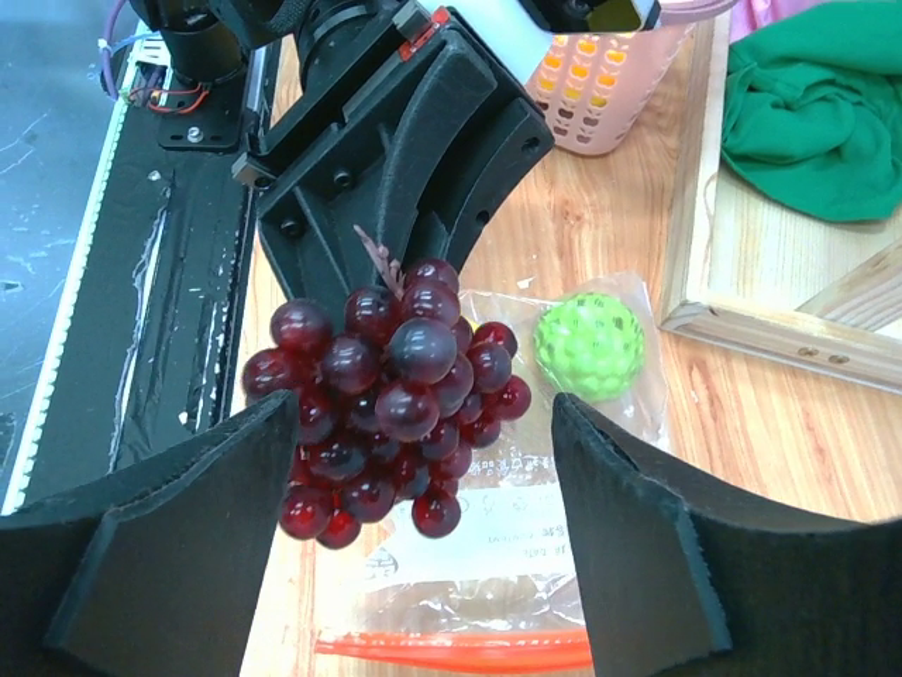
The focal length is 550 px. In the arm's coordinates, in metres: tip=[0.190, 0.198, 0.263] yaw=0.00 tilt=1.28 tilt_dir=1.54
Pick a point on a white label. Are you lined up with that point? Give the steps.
White label: at (509, 535)
Going straight down, the gripper lands at: (423, 407)
Offset right in the image ~ 0.053 m
Offset up in the image ~ -0.023 m
Image right, in the arm's axes = (cos(yaw), sin(yaw)) = (cos(0.00), sin(0.00)) = (1.000, 0.000)
Image up, in the arm's axes = (-sin(yaw), cos(yaw)) = (0.000, 1.000)
Move = offset right * image right + offset up * image up = 0.053 * (1.000, 0.000) + (-0.023) * (0.000, 1.000) = (0.053, -0.023) m
New position = tip + move = (0.190, 0.198) + (0.053, -0.023) = (0.243, 0.175) m
Distance to move = sqrt(0.053**2 + (-0.023)**2) = 0.058 m
Lined up (within 0.02 m)? 0.058 >= 0.02, so no
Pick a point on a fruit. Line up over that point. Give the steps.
Fruit: at (420, 346)
Going straight down, the gripper lands at: (423, 407)
Offset right in the image ~ -0.002 m
Offset up in the image ~ 0.013 m
Image right, in the arm's axes = (cos(yaw), sin(yaw)) = (cos(0.00), sin(0.00)) = (1.000, 0.000)
Image up, in the arm's axes = (-sin(yaw), cos(yaw)) = (0.000, 1.000)
Move = offset right * image right + offset up * image up = -0.002 * (1.000, 0.000) + 0.013 * (0.000, 1.000) = (-0.002, 0.013) m
New position = tip + move = (0.190, 0.198) + (-0.002, 0.013) = (0.188, 0.211) m
Distance to move = sqrt((-0.002)**2 + 0.013**2) = 0.013 m
Already lined up (within 0.02 m)? 0.013 < 0.02, so yes
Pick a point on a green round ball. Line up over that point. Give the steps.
Green round ball: at (589, 337)
Going straight down, the gripper lands at: (423, 407)
Offset right in the image ~ 0.115 m
Offset up in the image ~ 0.100 m
Image right, in the arm's axes = (cos(yaw), sin(yaw)) = (cos(0.00), sin(0.00)) = (1.000, 0.000)
Image up, in the arm's axes = (-sin(yaw), cos(yaw)) = (0.000, 1.000)
Move = offset right * image right + offset up * image up = 0.115 * (1.000, 0.000) + 0.100 * (0.000, 1.000) = (0.115, 0.100) m
New position = tip + move = (0.190, 0.198) + (0.115, 0.100) = (0.305, 0.298) m
Distance to move = sqrt(0.115**2 + 0.100**2) = 0.152 m
Already lined up (within 0.02 m)? 0.152 >= 0.02, so no
